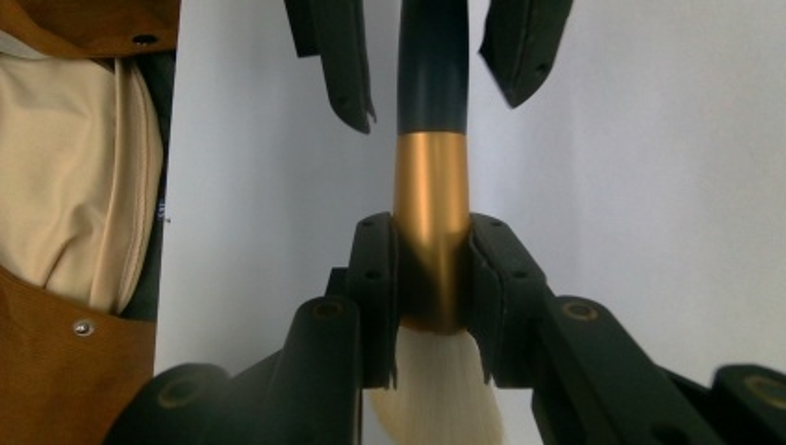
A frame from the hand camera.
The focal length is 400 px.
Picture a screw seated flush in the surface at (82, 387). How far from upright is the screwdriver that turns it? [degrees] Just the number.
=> 37
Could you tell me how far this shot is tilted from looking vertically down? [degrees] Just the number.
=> 6
